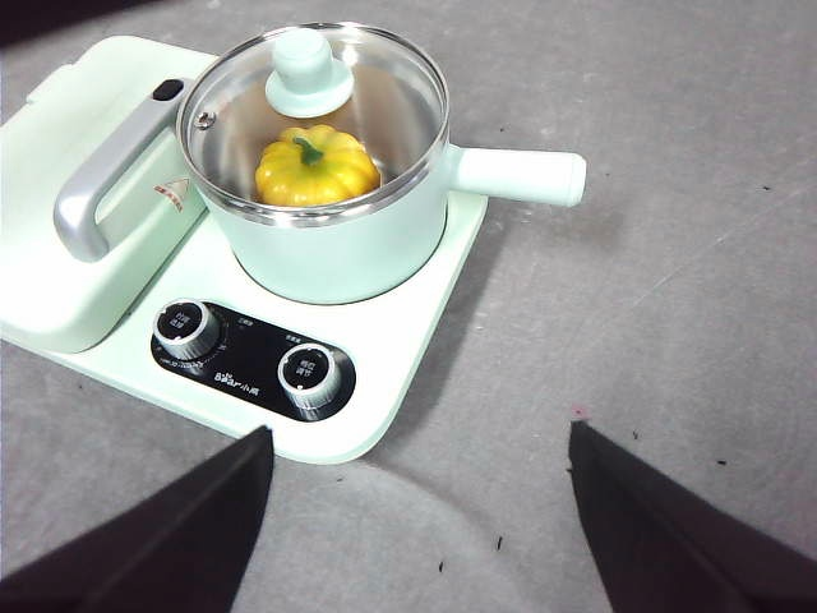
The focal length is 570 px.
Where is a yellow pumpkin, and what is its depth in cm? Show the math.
Pixel: (317, 167)
Edge pixels: (254, 172), (370, 159)
Span in the image = √((370 − 254)² + (172 − 159)²) = 117 px
True span ≈ 7.4 cm
Distance from the camera = focal length × true span ÷ span in the image = 570 × 7.4 ÷ 117 = 36.1 cm
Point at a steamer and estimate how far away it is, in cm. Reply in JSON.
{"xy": [346, 249], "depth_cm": 32.3}
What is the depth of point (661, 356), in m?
0.402
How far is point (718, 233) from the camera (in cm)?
45.5
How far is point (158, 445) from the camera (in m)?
0.383
